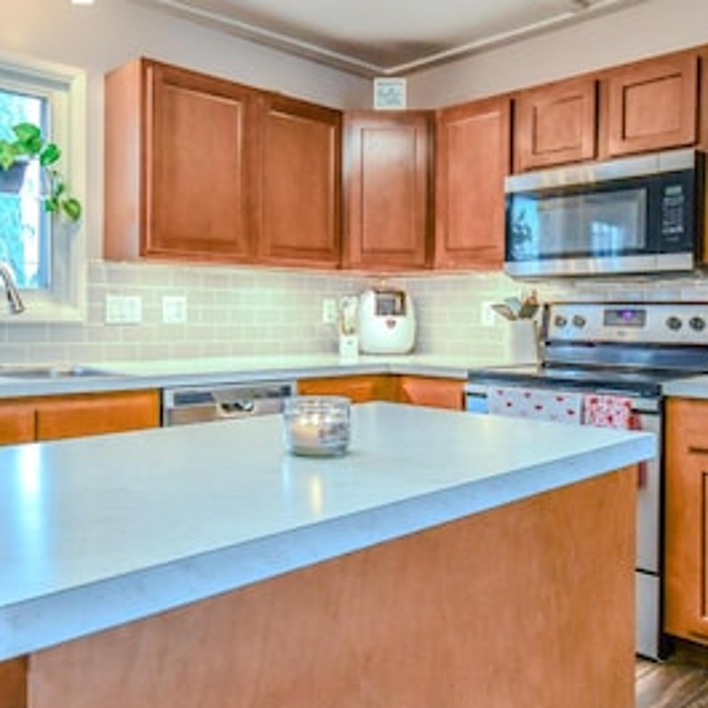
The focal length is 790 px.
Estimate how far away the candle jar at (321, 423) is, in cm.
116.9
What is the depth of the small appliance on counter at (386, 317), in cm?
391.0
